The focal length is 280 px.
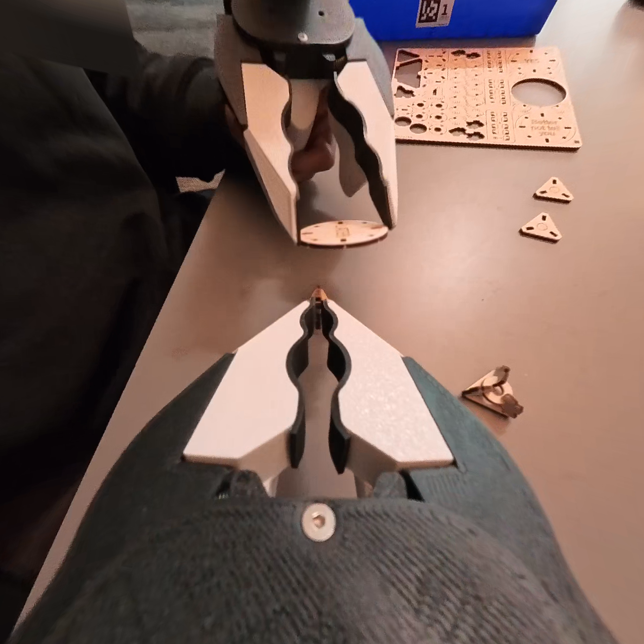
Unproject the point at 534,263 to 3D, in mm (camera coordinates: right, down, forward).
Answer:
(166, -45, 225)

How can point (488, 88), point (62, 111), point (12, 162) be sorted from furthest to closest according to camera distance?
1. point (488, 88)
2. point (62, 111)
3. point (12, 162)

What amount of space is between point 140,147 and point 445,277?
1.051ft

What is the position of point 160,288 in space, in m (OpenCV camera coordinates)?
(-0.141, -0.029, 0.244)

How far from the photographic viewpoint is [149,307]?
23.5 cm

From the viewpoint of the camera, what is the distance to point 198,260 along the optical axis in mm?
248

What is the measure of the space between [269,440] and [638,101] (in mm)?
481

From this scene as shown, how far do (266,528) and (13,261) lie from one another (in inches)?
9.60

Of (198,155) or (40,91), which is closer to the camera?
(40,91)

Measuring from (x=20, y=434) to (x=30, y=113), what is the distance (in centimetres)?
21.6

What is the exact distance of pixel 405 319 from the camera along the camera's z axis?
8.34 inches

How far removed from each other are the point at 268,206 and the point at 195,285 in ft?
0.34

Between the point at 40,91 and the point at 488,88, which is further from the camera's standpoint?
the point at 488,88

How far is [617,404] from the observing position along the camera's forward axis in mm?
177

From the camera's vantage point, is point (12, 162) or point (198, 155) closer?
point (12, 162)

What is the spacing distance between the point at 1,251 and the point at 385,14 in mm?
478

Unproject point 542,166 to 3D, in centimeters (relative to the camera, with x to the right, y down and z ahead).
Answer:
(20.5, -14.4, 26.9)

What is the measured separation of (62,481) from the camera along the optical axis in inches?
8.99

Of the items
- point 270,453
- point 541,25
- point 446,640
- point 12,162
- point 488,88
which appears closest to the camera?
point 446,640

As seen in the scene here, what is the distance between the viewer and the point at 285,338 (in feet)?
0.34

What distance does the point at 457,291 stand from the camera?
0.22 meters

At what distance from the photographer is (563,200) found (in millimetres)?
247

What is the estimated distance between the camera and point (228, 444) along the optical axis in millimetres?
66
